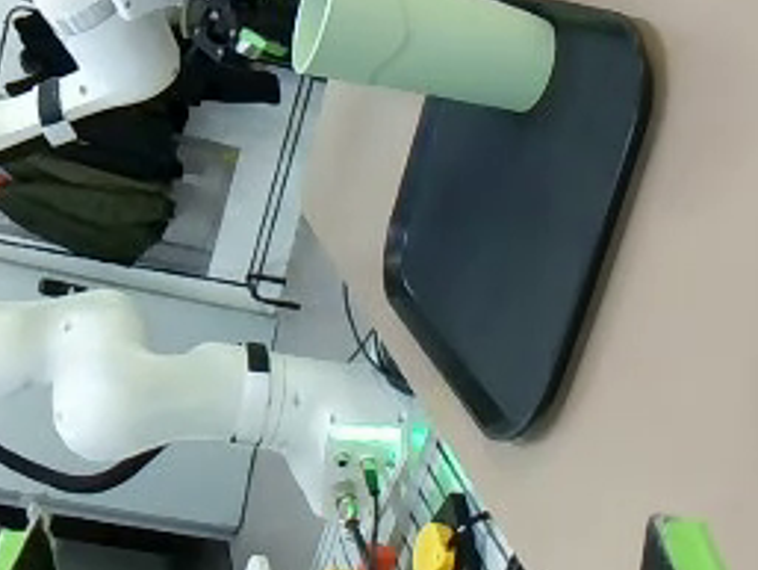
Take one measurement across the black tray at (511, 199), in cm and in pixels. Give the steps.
Physical size ≈ 26.6 cm
Edge pixels: (452, 389), (572, 3)
Size in the image = √((572 − 452)² + (389 − 3)²) = 404 px
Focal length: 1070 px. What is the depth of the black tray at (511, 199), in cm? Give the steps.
Distance from the camera = focal length × physical size / size in the image = 1070 × 26.6 / 404 = 70.5 cm
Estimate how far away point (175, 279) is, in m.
4.642
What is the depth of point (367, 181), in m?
1.032
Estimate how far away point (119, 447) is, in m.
1.091
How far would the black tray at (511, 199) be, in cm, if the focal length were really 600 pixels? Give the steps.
Distance from the camera = focal length × physical size / size in the image = 600 × 26.6 / 404 = 39.5 cm
